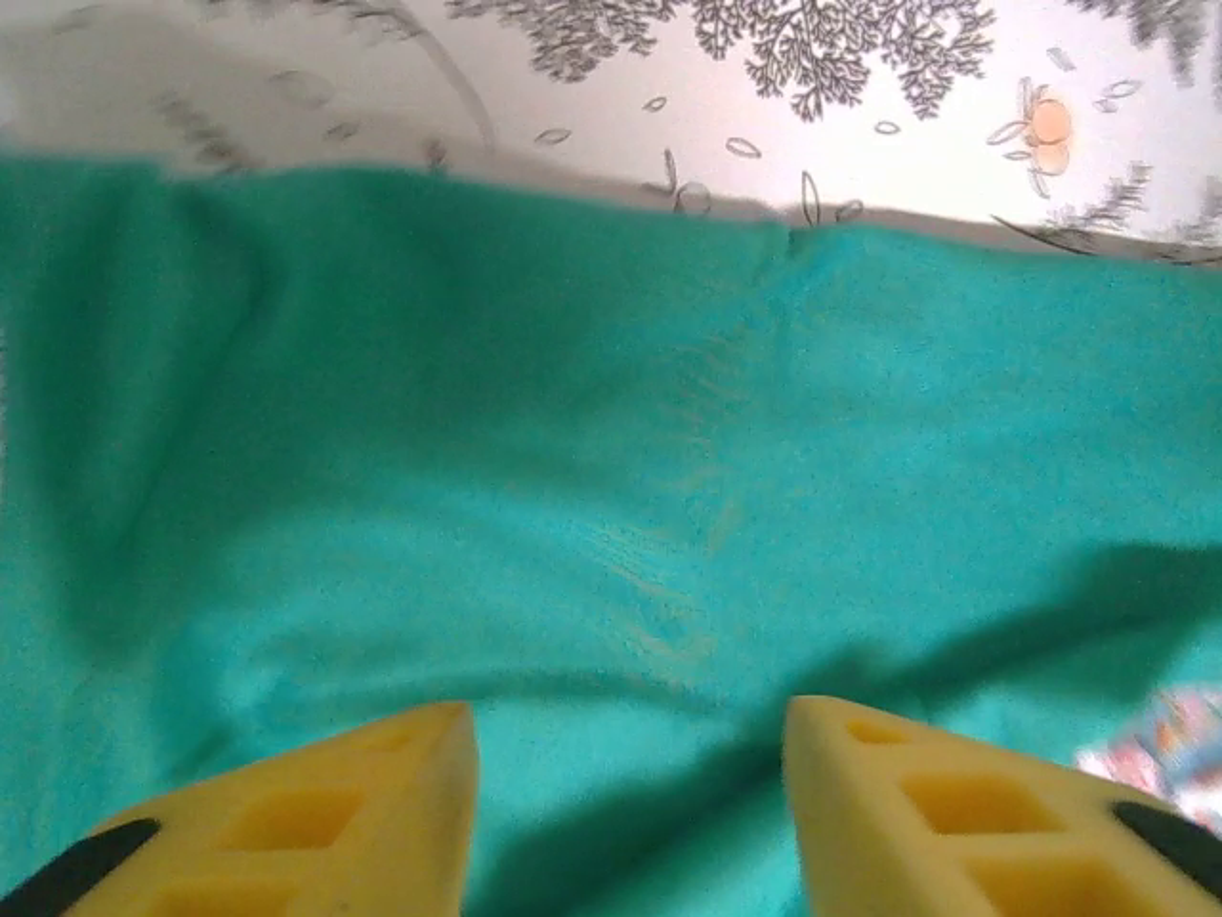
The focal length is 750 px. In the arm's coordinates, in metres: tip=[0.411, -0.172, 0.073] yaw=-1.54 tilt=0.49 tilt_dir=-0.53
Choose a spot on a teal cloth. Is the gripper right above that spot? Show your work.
Teal cloth: pixel (371, 444)
Going straight down, the gripper lands at: (559, 632)
Gap right in the image ≈ -0.033 m
Gap up in the image ≈ 0.036 m
Image right, in the arm's axes = (cos(yaw), sin(yaw)) = (cos(-1.54), sin(-1.54)) = (0.031, -1.000)
Image up, in the arm's axes = (-sin(yaw), cos(yaw)) = (1.000, 0.031)
Move = gap right × image right + gap up × image up = -0.033 × (0.031, -1.000) + 0.036 × (1.000, 0.031) = (0.035, 0.034) m
Target = tip + move = (0.411, -0.172) + (0.035, 0.034) = (0.446, -0.138) m
Length of the move = √(0.035² + 0.034²) = 0.049 m
Lined up (within 0.02 m)? 0.049 ≥ 0.02, so no
